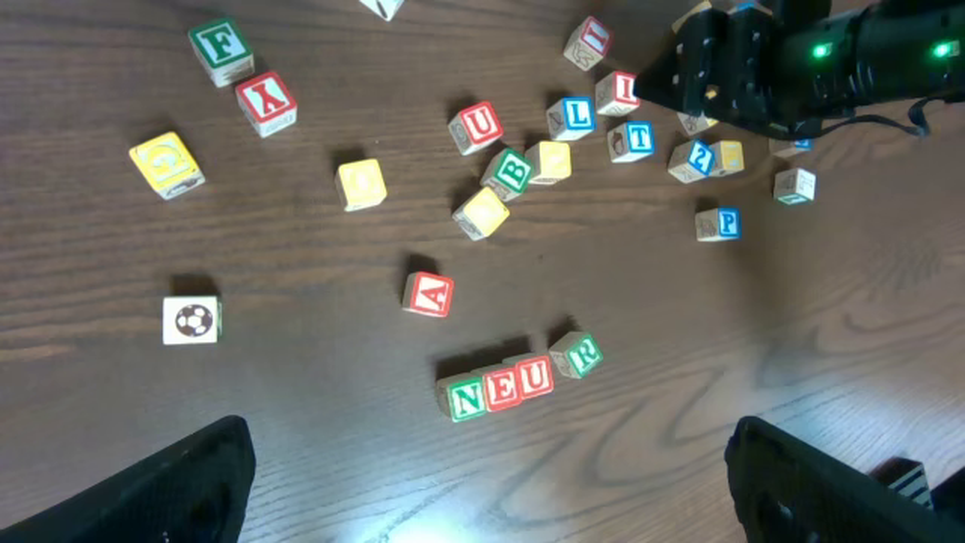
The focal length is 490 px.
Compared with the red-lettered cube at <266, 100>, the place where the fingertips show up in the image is lower.
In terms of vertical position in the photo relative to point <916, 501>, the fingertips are further up.
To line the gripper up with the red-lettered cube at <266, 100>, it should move 15.3 centimeters left and 3.0 centimeters up.
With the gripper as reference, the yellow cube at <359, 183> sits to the left.
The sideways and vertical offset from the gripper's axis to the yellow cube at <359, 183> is 9.3 centimeters left and 2.8 centimeters down.
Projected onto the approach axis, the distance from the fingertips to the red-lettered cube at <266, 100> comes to 28.6 centimeters.
